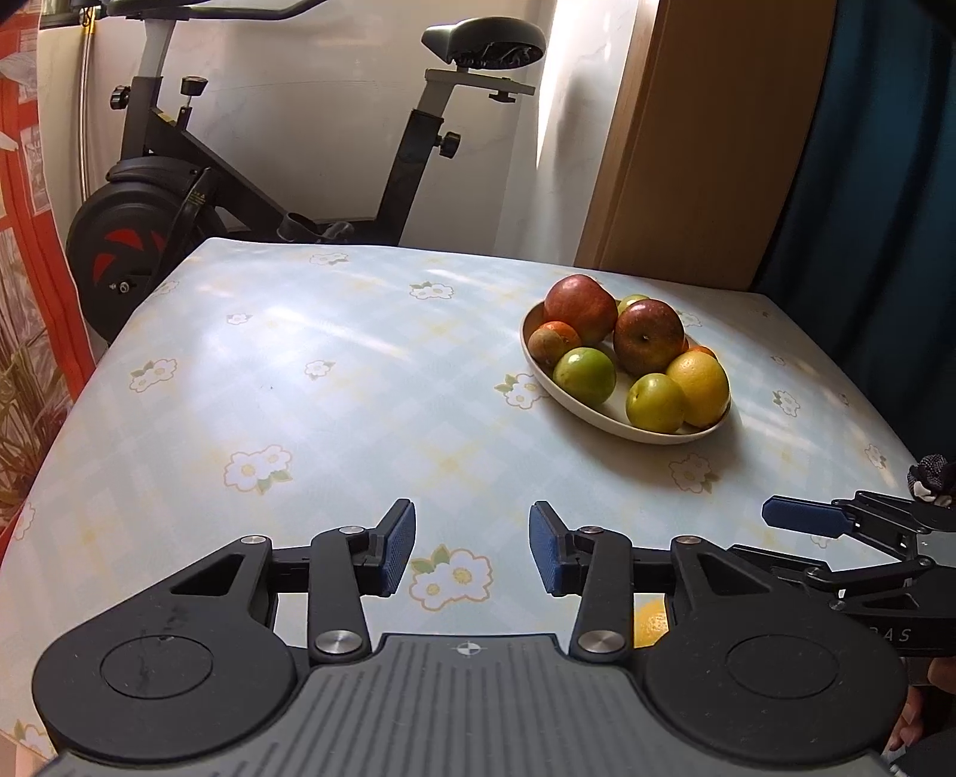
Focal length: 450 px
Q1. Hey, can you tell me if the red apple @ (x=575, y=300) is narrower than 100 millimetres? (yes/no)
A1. Yes.

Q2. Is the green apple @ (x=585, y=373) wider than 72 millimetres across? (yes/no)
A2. No.

